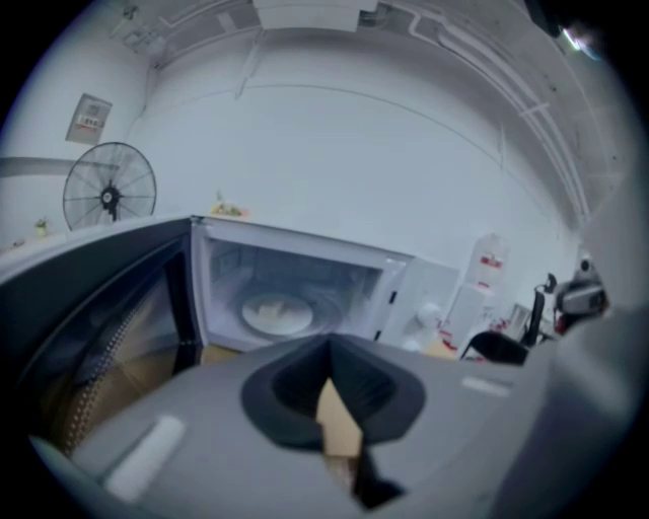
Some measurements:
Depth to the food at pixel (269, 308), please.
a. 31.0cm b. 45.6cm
a.
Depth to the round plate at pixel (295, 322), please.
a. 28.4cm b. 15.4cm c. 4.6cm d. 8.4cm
a.
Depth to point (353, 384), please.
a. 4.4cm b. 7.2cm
b.
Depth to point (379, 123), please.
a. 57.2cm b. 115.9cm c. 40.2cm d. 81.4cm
c.
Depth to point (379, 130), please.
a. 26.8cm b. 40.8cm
b.
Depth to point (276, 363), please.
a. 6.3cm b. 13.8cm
a.
